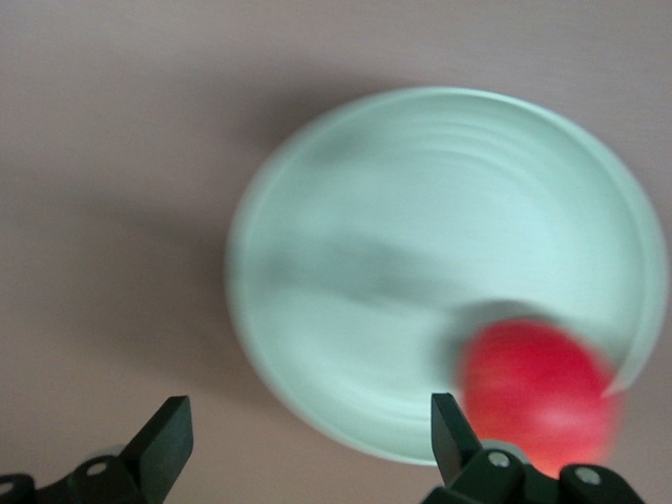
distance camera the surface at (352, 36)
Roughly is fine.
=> approximately 21cm
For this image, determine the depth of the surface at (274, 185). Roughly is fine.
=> approximately 23cm
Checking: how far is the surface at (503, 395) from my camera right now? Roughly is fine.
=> approximately 19cm
